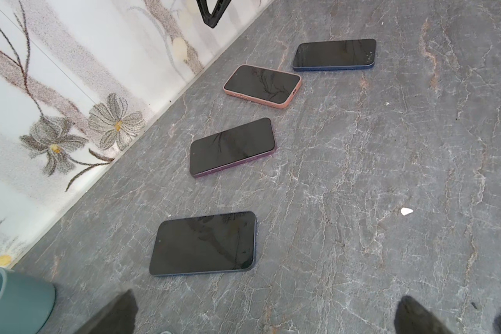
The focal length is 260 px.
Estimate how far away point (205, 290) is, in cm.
31.8
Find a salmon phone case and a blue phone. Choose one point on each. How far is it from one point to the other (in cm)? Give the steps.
Salmon phone case: pixel (270, 87), depth ≈ 48.1 cm
Blue phone: pixel (343, 55), depth ≈ 47.6 cm
Offset across the image ≈ 14.3 cm
Depth offset = 48.1 - 47.6 = 0.5 cm
Distance = √(offset across the image² + depth offset²) = √(14.3² + 0.5²) = 14.3 cm
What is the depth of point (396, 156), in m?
0.343
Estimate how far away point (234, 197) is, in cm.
38.1
